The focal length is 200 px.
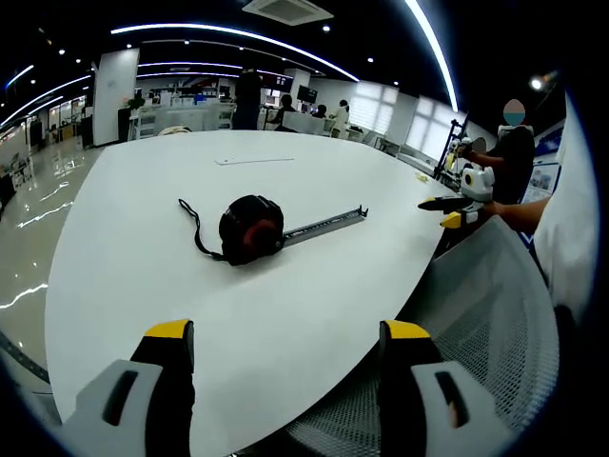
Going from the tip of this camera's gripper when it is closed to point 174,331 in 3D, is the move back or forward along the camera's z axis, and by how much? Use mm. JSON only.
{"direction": "back", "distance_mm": 34}

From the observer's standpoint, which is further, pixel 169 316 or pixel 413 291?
pixel 413 291

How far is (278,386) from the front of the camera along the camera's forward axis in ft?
0.485

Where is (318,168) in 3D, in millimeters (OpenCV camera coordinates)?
(79, -226, 695)

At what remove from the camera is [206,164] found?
1.759ft

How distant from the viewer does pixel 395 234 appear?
42.9 cm

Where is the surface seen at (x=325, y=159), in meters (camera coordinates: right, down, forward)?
(0.132, -0.323, 0.849)

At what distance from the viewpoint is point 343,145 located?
54.84 inches

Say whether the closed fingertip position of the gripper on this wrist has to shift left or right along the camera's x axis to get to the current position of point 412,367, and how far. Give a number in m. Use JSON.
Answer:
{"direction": "right", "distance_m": 0.043}

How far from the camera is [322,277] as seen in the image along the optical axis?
277 millimetres

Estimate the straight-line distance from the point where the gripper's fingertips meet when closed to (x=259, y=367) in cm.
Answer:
9.4

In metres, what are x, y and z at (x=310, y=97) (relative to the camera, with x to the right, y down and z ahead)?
(0.340, -3.145, 3.938)

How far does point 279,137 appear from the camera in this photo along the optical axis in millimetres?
1066

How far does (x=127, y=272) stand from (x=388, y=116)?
6.553 meters

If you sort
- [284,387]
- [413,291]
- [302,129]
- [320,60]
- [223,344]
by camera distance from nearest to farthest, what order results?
[284,387] → [223,344] → [413,291] → [302,129] → [320,60]

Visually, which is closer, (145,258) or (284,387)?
(284,387)

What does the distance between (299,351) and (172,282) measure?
0.562 ft

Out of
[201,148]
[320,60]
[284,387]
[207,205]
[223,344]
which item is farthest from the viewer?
[320,60]

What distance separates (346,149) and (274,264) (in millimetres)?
1193

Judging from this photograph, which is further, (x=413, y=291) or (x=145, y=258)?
(x=413, y=291)

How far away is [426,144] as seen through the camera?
170.11 inches

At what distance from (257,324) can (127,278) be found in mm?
183

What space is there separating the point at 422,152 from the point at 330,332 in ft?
19.564

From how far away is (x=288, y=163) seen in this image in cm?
67.6

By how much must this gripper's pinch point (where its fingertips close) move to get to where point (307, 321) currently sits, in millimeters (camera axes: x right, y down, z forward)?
(10, 45, 100)

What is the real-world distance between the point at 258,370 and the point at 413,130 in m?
6.284

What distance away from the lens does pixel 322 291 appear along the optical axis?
0.257m
